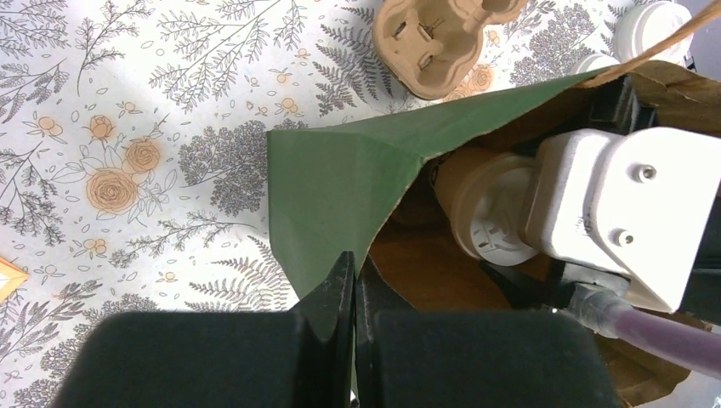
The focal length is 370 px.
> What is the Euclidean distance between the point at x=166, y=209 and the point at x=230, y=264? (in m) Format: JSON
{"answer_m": 0.080}
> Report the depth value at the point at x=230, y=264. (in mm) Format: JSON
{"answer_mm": 367}
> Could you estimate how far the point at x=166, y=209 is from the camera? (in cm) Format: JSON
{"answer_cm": 34.1}
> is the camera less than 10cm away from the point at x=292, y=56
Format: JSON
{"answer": false}
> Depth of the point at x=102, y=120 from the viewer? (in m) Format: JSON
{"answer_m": 0.315}
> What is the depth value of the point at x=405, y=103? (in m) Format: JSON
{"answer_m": 0.404}
